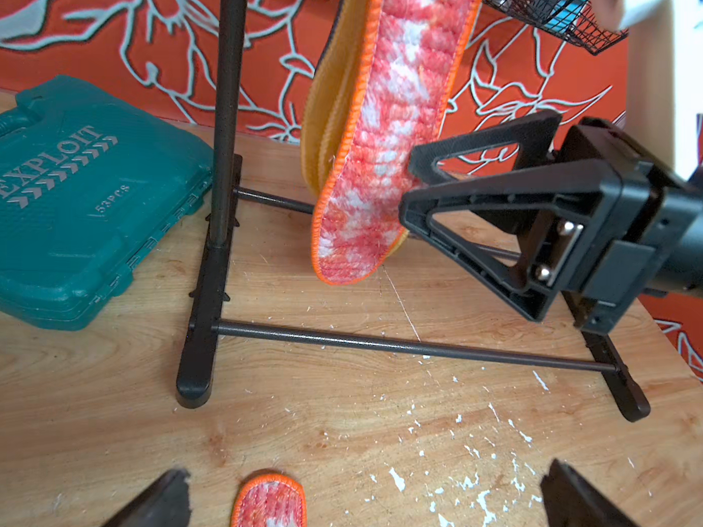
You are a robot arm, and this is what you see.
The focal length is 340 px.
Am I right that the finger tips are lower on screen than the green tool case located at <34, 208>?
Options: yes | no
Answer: yes
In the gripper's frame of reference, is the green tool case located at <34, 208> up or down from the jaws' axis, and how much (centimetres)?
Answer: Up by 2 cm
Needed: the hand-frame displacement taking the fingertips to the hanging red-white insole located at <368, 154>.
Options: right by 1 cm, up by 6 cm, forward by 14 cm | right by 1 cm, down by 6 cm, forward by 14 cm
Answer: right by 1 cm, up by 6 cm, forward by 14 cm
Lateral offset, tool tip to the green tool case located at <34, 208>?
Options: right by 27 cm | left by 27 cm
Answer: left by 27 cm
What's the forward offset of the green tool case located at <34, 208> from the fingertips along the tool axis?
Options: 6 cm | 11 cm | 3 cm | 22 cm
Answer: 22 cm
